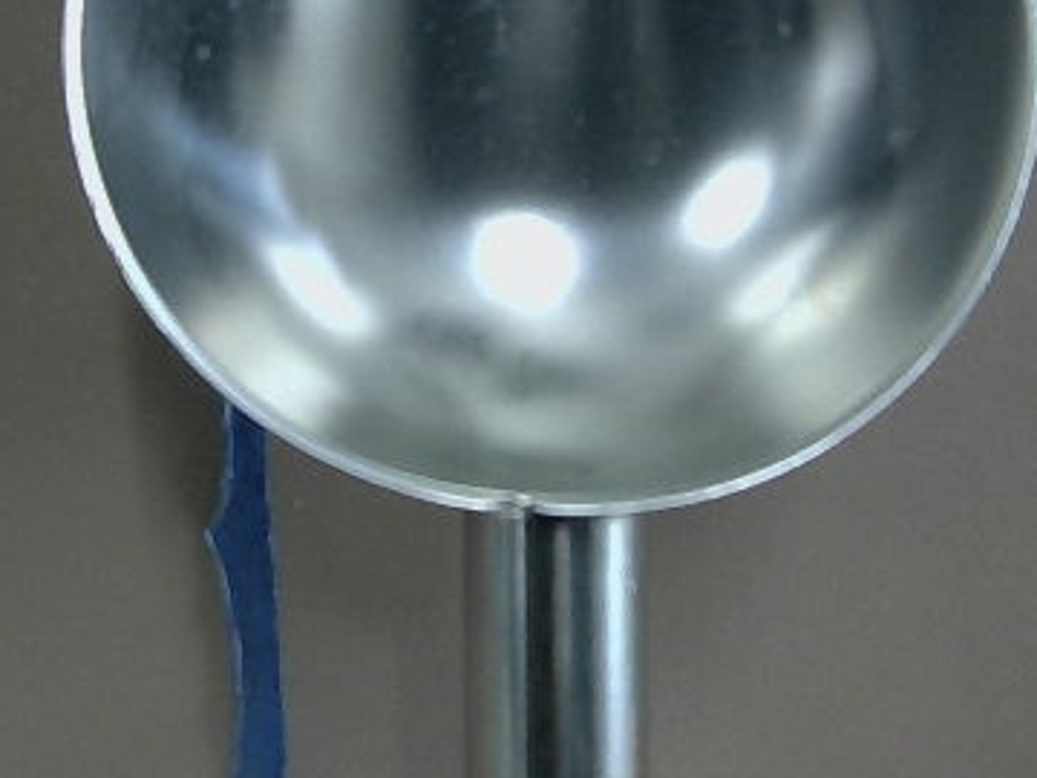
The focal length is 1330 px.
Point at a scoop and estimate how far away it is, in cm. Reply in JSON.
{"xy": [557, 79], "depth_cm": 14.8}
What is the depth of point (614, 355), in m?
0.138
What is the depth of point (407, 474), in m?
0.123
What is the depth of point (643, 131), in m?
0.146
